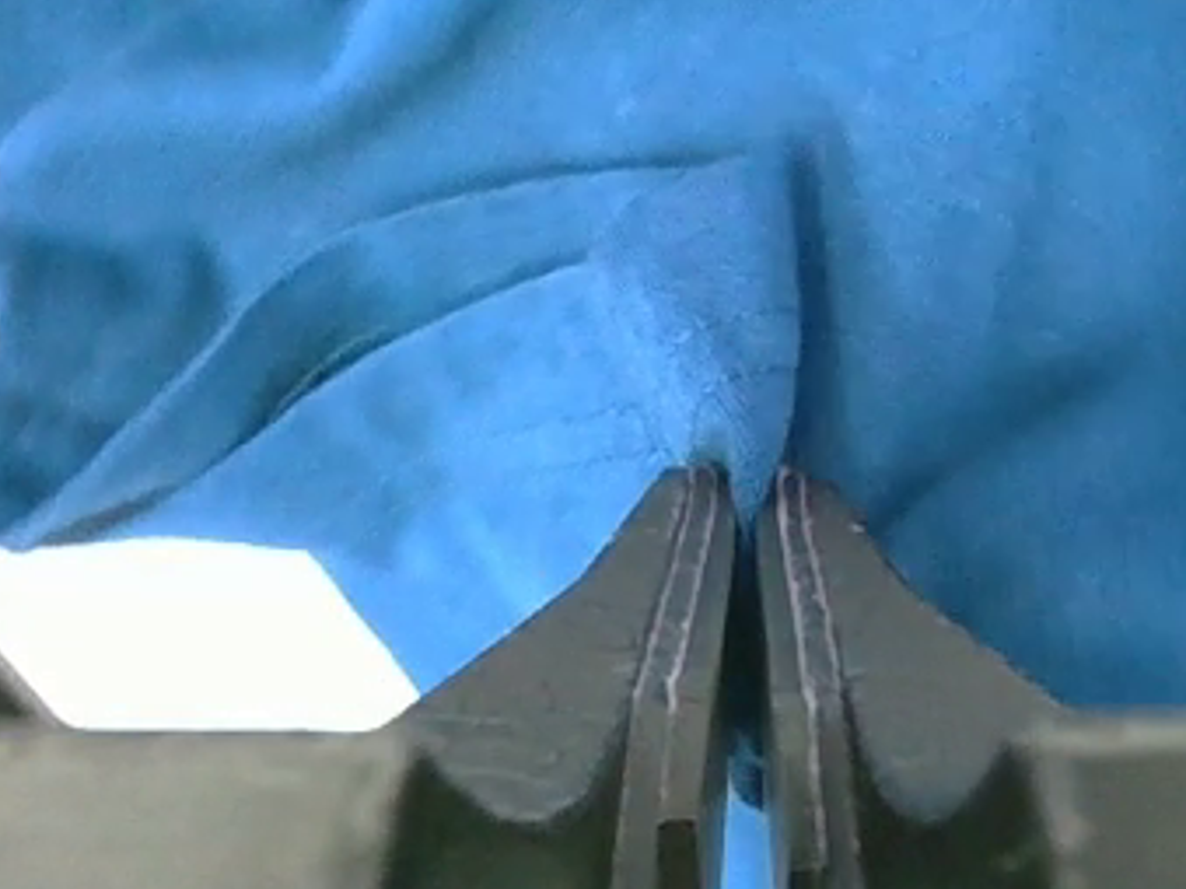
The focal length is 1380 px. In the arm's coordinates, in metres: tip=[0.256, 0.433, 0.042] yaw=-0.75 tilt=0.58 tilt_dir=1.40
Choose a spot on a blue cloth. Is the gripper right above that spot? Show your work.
Blue cloth: pixel (1131, 15)
Spot straight below the gripper: (764, 422)
Offset right in the image ≈ 0.036 m
Offset up in the image ≈ 0.050 m
Image right, in the arm's axes = (cos(yaw), sin(yaw)) = (cos(-0.75), sin(-0.75)) = (0.732, -0.682)
Image up, in the arm's axes = (-sin(yaw), cos(yaw)) = (0.682, 0.732)
Move = offset right * image right + offset up * image up = 0.036 * (0.732, -0.682) + 0.050 * (0.682, 0.732) = (0.060, 0.012) m
Goal = tip + move = (0.256, 0.433) + (0.060, 0.012) = (0.316, 0.445) m
Length of the move = sqrt(0.060^2 + 0.012^2) = 0.061 m
Lined up (within 0.02 m)? 0.061 >= 0.02, so no
